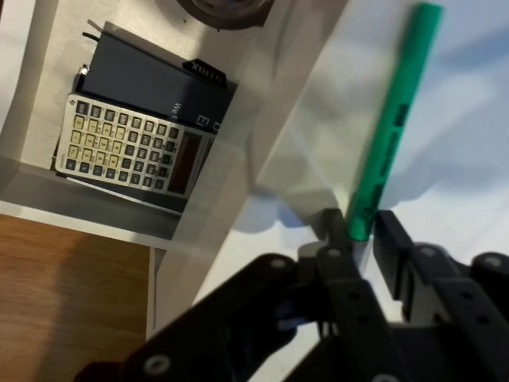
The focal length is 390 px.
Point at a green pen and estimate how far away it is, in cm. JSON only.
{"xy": [417, 35], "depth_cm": 13.6}
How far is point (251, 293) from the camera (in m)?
0.107
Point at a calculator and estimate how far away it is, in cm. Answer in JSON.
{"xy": [124, 147], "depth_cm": 33.8}
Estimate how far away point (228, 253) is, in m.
0.164
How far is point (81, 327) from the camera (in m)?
1.060
